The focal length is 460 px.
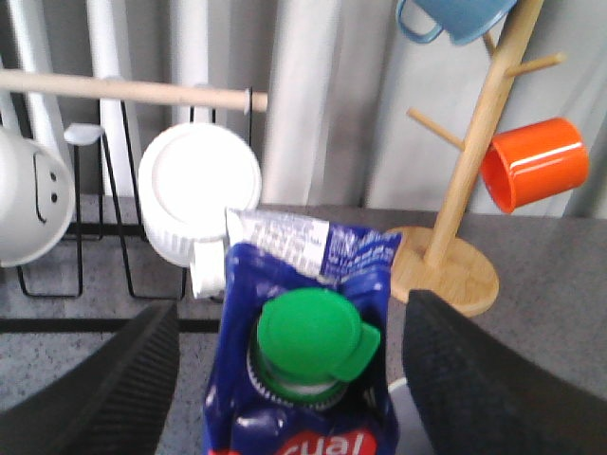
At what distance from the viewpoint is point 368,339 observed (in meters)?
0.132

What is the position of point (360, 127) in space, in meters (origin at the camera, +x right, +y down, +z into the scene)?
(0.068, -0.095, 0.555)

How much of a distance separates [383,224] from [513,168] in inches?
6.96

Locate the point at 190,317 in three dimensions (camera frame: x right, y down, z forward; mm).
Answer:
(-93, 91, 383)

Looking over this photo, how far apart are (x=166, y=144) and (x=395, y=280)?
0.251 metres

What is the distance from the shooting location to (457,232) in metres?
0.537

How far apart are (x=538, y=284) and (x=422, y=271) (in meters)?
0.120

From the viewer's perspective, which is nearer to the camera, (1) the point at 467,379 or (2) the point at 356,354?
(1) the point at 467,379

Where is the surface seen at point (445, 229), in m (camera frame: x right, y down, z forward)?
(0.137, 0.022, 0.454)

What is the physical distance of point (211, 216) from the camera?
0.938 feet

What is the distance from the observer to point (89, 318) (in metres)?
0.372

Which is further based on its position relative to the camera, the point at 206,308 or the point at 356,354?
the point at 206,308

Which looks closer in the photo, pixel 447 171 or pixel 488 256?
pixel 488 256

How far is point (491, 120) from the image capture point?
401 millimetres

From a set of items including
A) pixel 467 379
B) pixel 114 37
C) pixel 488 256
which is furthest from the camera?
pixel 488 256

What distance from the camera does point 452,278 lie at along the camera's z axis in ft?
1.464

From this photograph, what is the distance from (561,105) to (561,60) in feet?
0.728

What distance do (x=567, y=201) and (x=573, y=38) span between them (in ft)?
0.658

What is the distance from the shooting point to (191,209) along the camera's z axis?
285 mm

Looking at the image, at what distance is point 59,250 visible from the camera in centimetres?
43.5

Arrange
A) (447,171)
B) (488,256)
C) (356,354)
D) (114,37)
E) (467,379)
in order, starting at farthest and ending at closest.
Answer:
(447,171)
(488,256)
(114,37)
(356,354)
(467,379)

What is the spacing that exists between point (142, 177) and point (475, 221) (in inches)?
16.28

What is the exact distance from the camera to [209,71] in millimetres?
463
